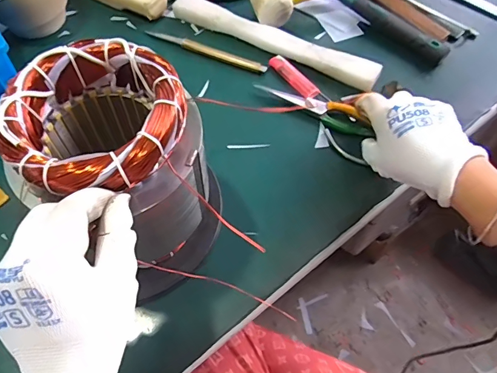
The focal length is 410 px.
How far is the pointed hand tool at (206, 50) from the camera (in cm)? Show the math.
Edge pixels: (147, 31), (265, 71)
Real size parallel to the image plane ≈ 16.7 cm
Size in pixels = sqrt((265 - 147)^2 + (71 - 31)^2) = 125 px
Distance from the camera = focal length * real size / size in pixels = 410 * 16.7 / 125 = 54.8 cm
